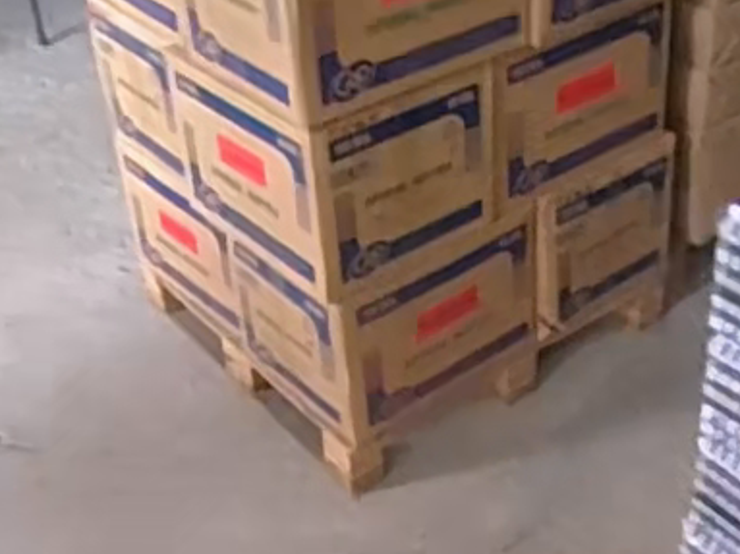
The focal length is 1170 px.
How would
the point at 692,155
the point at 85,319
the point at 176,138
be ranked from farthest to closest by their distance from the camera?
the point at 85,319 → the point at 692,155 → the point at 176,138

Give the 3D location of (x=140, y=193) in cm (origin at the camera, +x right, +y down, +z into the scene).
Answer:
(-47.8, -17.3, 243.2)

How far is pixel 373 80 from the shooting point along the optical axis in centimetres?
169.0

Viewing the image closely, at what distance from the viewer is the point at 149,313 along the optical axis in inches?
103.58

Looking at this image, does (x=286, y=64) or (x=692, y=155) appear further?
(x=692, y=155)

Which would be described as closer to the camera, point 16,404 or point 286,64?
point 286,64

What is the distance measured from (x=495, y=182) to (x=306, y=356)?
43.4cm

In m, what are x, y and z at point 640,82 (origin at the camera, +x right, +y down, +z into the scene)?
(0.487, -0.351, 2.094)

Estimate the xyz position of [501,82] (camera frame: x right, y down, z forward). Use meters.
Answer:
(0.209, -0.311, 1.852)

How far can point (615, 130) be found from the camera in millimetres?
2105

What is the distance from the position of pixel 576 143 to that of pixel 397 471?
0.67 meters

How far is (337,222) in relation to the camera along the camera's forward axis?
1760 millimetres

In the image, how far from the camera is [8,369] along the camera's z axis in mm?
2572

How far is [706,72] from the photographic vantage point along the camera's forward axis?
2242mm

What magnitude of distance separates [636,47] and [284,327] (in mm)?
786

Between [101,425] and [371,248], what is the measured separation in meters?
0.76

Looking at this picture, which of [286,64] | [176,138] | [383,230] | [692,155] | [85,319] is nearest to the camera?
[286,64]

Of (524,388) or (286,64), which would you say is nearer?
(286,64)

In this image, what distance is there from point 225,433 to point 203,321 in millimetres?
324

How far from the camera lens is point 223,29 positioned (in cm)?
172.8

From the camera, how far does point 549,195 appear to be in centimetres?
205.8

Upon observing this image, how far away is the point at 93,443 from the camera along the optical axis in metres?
2.24

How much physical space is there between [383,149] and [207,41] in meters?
0.33
